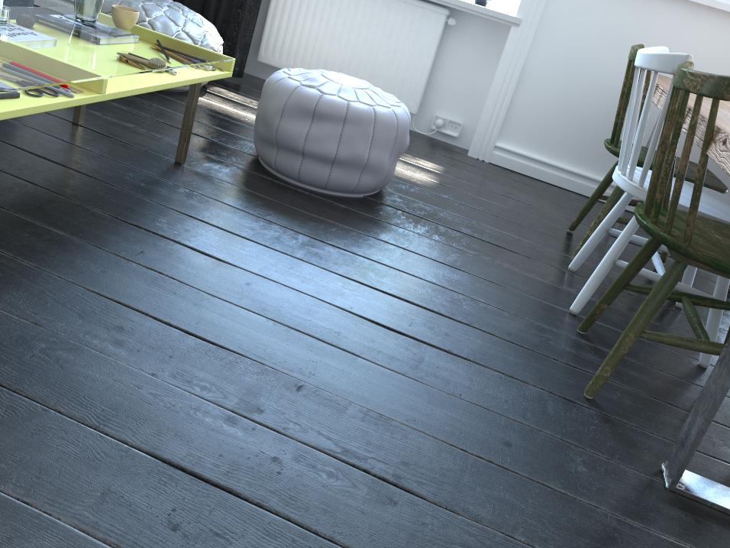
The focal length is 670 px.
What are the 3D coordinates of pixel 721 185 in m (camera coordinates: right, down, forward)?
(1.29, -0.32, 2.39)

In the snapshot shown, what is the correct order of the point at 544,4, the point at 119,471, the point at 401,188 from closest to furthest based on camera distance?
the point at 119,471
the point at 401,188
the point at 544,4

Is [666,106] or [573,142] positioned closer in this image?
[666,106]

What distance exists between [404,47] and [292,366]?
2543 millimetres

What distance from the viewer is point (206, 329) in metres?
1.51

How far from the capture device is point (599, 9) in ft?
10.5

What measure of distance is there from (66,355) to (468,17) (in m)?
2.89

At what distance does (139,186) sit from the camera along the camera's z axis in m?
2.08

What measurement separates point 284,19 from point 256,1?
21 centimetres

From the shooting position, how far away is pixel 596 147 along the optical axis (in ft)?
11.3

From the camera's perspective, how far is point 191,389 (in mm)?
1326

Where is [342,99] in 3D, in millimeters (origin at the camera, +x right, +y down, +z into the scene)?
(-81, -621, 2350)

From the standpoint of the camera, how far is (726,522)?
1.43m

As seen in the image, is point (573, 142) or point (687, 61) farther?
point (573, 142)

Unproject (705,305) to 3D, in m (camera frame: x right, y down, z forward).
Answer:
(0.94, 0.08, 1.87)

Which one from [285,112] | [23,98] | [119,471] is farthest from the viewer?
[285,112]

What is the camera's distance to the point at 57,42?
27.3 feet

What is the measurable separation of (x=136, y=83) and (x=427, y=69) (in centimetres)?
210

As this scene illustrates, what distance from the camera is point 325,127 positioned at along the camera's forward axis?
234 centimetres

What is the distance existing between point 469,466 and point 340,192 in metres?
1.36

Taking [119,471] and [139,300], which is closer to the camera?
[119,471]

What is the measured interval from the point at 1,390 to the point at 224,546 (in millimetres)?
480

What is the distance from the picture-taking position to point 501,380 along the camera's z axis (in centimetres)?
167
